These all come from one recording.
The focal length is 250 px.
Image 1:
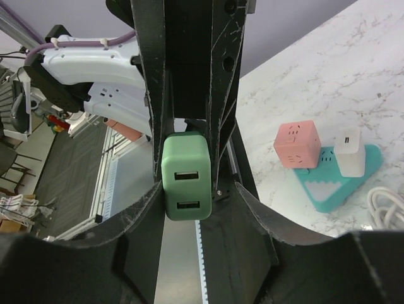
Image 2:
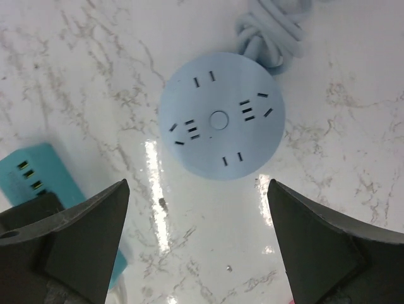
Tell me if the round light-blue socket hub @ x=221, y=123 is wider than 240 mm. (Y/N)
N
